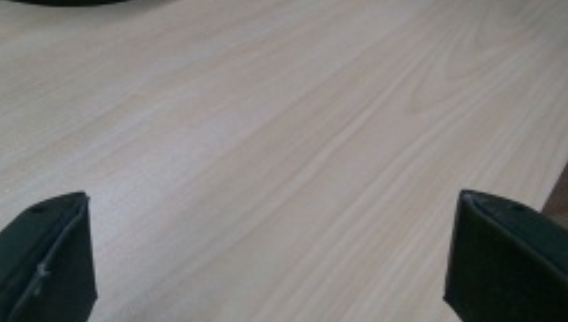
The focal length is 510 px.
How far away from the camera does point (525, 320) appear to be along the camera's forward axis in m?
0.080

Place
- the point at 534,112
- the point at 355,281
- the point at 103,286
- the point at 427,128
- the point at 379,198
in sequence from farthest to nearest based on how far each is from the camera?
the point at 534,112, the point at 427,128, the point at 379,198, the point at 355,281, the point at 103,286

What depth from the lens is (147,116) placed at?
0.178 meters

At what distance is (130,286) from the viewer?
14.2cm

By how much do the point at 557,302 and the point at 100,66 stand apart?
0.530 feet

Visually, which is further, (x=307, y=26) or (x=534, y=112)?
(x=534, y=112)

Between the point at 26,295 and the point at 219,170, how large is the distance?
11.3 cm

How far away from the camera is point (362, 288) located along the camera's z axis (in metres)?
0.175

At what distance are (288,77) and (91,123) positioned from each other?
0.089m

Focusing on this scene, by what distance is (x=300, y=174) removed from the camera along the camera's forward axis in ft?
0.631

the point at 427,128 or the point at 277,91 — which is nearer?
the point at 277,91

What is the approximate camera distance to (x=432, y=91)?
0.841 feet

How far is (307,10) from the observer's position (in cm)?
25.3

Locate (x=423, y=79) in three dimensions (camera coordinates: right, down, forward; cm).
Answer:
(6.7, -3.9, 25.8)

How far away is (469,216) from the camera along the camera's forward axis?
92mm

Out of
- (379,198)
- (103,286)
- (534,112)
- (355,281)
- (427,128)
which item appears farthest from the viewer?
(534,112)

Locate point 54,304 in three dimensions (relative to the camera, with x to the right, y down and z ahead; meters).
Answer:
(-0.037, 0.023, 0.076)

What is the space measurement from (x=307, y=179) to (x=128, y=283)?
79mm

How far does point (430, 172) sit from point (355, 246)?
58mm

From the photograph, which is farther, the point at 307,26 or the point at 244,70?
the point at 307,26

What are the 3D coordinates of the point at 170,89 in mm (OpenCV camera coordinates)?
(-44, -27, 190)

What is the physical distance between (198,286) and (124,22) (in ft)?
0.371

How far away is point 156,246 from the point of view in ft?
0.500
